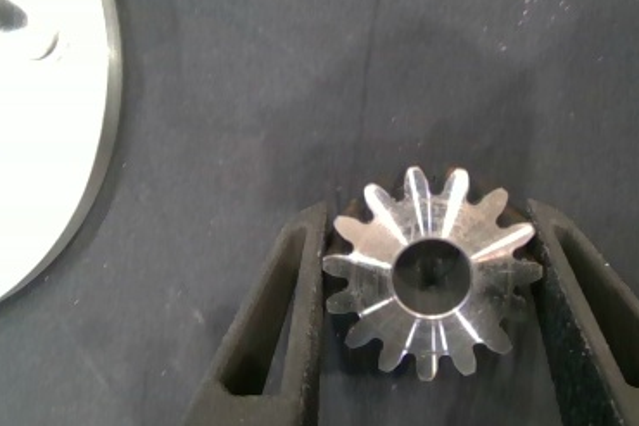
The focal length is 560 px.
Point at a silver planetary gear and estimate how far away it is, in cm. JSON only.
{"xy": [432, 271], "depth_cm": 11.1}
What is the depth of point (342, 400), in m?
0.14
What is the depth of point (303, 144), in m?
0.13
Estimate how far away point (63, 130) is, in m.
0.12
